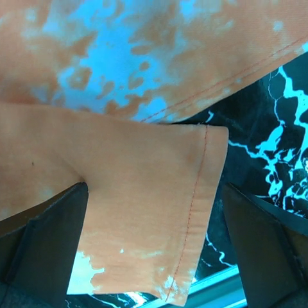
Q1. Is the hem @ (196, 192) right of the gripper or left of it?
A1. Going by the photo, right.

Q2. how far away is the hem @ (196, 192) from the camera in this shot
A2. Maybe 6.3 inches.

